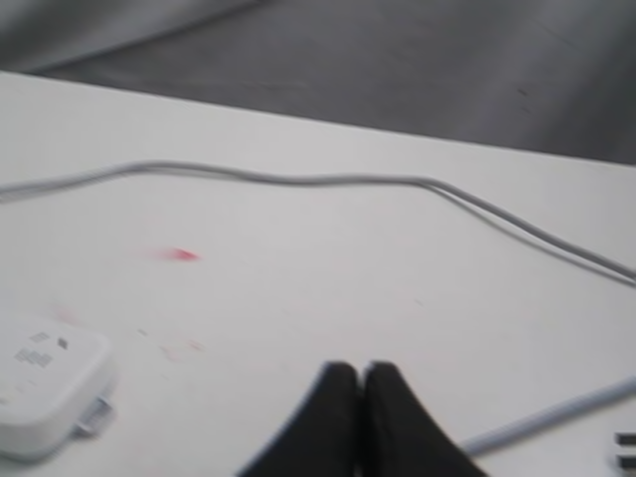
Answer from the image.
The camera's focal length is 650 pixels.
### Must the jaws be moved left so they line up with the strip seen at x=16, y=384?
Yep

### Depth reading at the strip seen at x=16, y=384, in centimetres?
31.7

